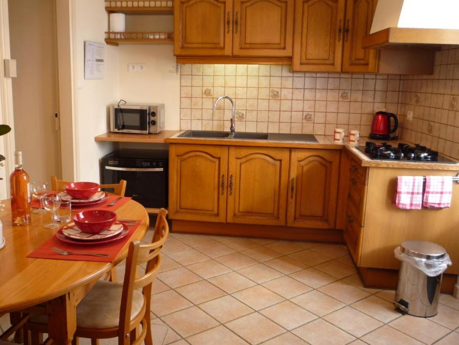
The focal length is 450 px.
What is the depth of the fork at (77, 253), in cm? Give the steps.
Endpoints: (53, 250), (108, 257)
Actual span ~ 19.8 cm
Span in pixels = sqrt((108 - 53)**2 + (257 - 250)**2) = 55 px
Distance = focal length * actual span / span in pixels = 450 * 19.8 / 55 = 162.0 cm
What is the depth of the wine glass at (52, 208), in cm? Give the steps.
Endpoints: (51, 192), (51, 228)
Actual span ~ 15.5 cm
Span in pixels = 228 - 192 = 36 px
Distance = focal length * actual span / span in pixels = 450 * 15.5 / 36 = 193.8 cm
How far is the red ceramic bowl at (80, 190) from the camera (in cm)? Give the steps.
Endpoints: (64, 189), (99, 189)
Actual span ~ 17.2 cm
Span in pixels = 99 - 64 = 35 px
Distance = focal length * actual span / span in pixels = 450 * 17.2 / 35 = 221.1 cm
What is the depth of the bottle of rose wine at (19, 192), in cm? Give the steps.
Endpoints: (18, 151), (21, 225)
Actual span ~ 31.3 cm
Span in pixels = sqrt((21 - 18)**2 + (225 - 151)**2) = 74 px
Distance = focal length * actual span / span in pixels = 450 * 31.3 / 74 = 190.3 cm
